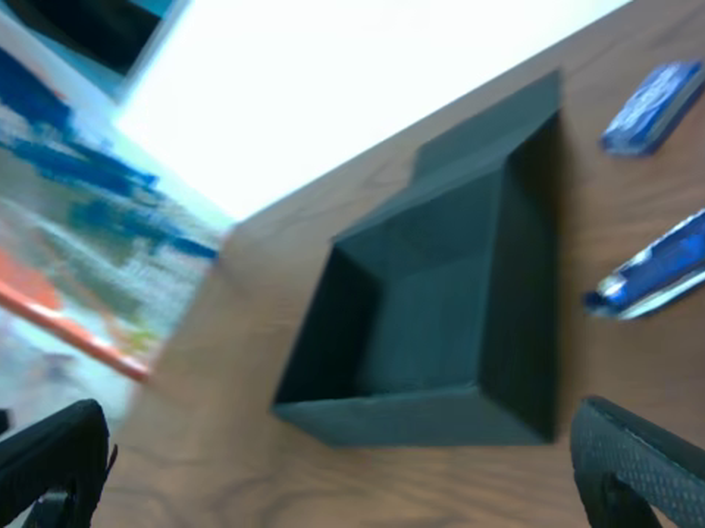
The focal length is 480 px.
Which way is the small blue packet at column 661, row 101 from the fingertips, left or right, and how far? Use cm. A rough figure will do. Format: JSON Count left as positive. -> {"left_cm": -24}
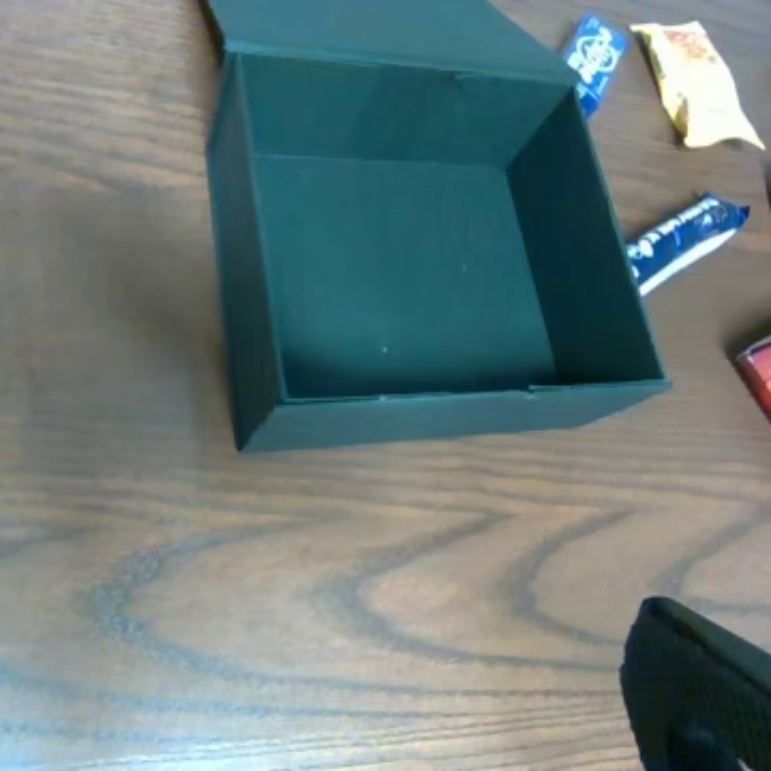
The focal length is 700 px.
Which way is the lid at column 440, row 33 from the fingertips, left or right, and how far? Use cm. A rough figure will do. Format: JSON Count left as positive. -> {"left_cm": -8}
